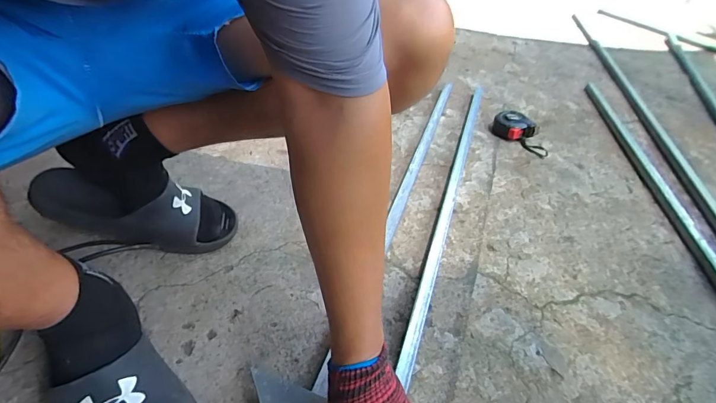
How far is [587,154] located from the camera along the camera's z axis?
0.891m

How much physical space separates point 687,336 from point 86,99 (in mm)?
813

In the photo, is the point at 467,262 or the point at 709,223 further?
the point at 709,223

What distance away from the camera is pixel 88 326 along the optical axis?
1.307 feet

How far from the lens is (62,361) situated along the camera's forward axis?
1.260ft

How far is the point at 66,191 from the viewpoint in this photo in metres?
0.502

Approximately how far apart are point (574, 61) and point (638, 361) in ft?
3.413

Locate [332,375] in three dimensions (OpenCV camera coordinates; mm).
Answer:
(-24, 165, 367)

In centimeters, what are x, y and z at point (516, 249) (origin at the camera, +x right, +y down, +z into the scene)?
(26.8, 8.1, 65.3)

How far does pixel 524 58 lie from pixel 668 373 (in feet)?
3.482

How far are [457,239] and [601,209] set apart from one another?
31.7cm

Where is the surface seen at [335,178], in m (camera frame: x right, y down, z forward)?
(-0.018, -0.019, 0.312)

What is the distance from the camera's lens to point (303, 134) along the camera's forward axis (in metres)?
0.313

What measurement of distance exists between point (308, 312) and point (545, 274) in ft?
1.249

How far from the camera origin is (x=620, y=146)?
92.0 centimetres

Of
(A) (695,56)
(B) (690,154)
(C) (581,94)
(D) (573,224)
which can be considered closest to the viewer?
(D) (573,224)

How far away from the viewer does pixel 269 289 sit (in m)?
0.555

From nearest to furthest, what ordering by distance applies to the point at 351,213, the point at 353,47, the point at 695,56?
1. the point at 353,47
2. the point at 351,213
3. the point at 695,56

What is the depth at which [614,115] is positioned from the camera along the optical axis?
3.220 feet

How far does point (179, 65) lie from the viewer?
0.385 m

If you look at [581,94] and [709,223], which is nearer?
[709,223]

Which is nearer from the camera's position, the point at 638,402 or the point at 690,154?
the point at 638,402

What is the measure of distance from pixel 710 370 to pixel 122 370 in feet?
2.376
